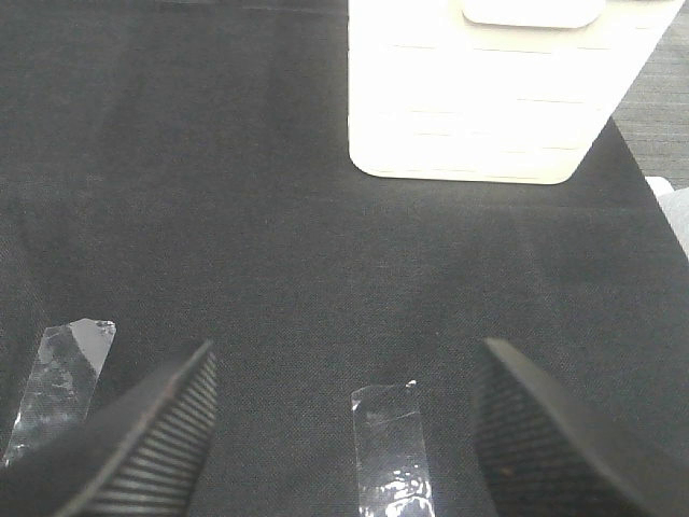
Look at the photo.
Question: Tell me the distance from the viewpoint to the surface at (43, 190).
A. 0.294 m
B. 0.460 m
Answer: B.

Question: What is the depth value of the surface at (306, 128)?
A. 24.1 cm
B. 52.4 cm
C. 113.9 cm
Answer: B.

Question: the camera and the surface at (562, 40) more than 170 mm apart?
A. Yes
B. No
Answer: A.

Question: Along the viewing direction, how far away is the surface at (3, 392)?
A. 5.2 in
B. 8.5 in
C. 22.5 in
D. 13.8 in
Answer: D.

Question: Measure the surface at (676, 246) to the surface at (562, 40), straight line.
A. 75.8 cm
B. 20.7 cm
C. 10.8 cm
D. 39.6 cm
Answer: B.

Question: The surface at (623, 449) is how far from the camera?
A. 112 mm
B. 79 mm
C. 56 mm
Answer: B.

